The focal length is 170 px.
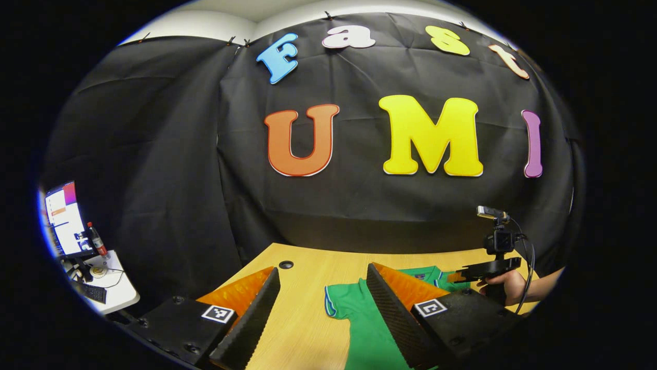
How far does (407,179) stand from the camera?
42.5cm

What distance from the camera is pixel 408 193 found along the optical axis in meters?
0.429

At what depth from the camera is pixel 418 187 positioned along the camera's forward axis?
0.417 m

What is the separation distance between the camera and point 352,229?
501 mm

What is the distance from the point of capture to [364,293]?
308 mm

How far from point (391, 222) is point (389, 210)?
0.045 metres

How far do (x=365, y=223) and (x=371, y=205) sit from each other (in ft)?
0.229

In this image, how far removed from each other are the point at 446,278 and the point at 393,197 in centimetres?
30.8

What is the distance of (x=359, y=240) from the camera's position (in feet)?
1.652

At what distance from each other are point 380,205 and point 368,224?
7.8cm

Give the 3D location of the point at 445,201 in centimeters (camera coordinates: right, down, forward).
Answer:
(34.1, 5.5, 39.7)

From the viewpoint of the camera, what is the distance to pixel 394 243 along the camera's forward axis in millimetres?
472

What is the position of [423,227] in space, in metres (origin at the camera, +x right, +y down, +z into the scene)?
(0.290, 0.147, 0.432)

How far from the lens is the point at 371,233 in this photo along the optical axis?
48.6 centimetres

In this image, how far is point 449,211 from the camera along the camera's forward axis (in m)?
0.397

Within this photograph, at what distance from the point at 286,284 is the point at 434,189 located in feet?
1.620

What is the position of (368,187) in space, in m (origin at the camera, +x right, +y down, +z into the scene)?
(0.114, 0.007, 0.464)
